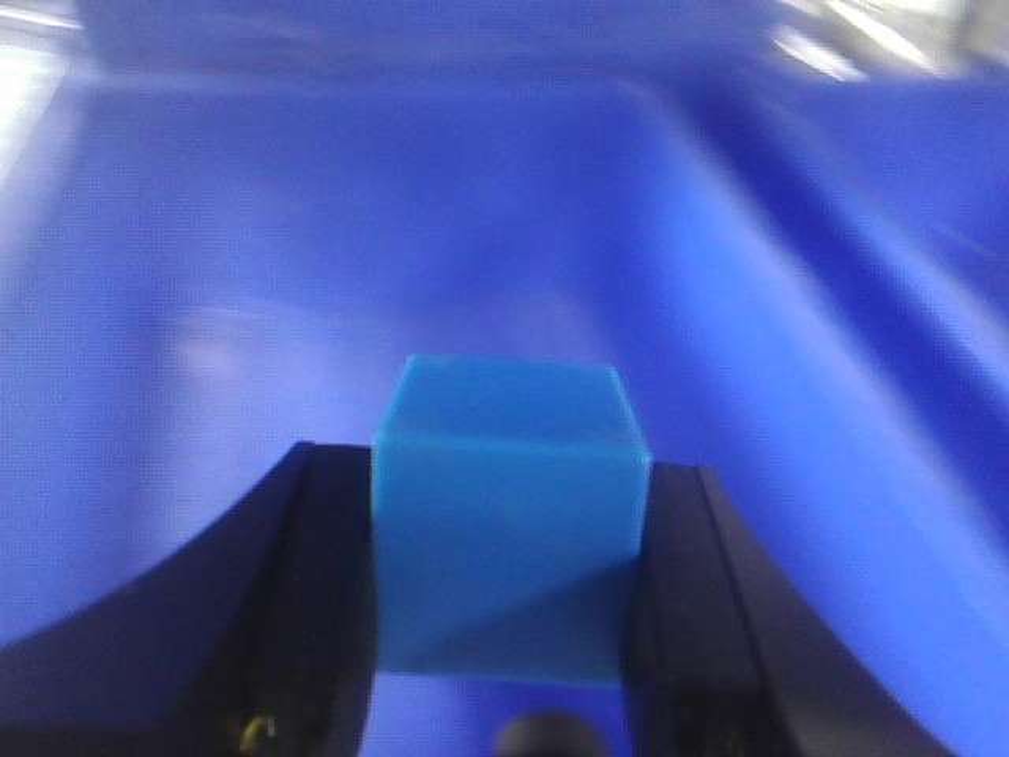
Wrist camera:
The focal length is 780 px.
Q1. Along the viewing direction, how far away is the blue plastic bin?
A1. About 0.512 meters

